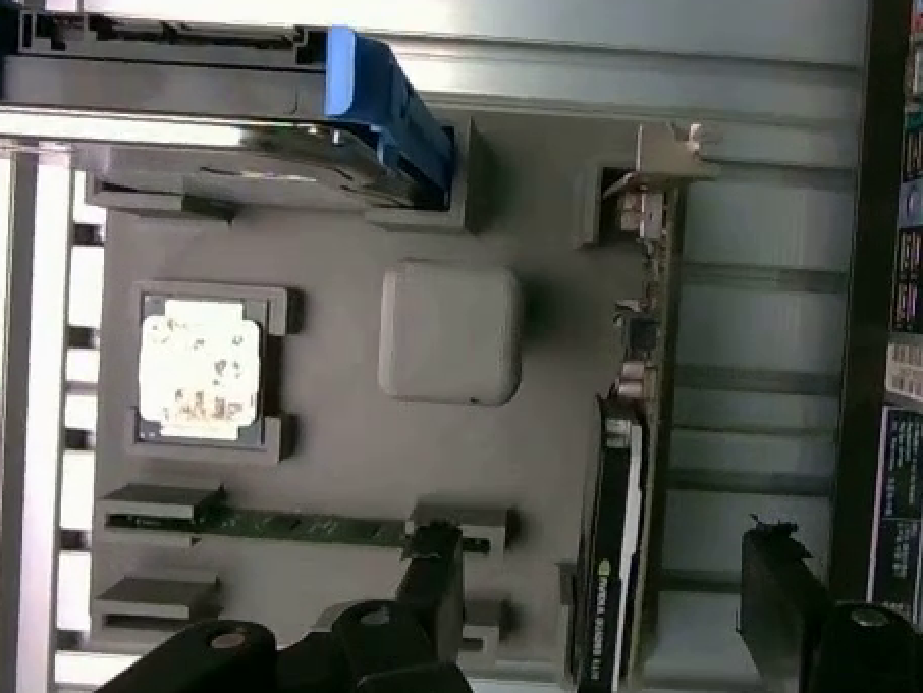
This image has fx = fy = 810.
The true width of the processor chip is 4 cm.
The processor chip has a depth from the camera of 29 cm.
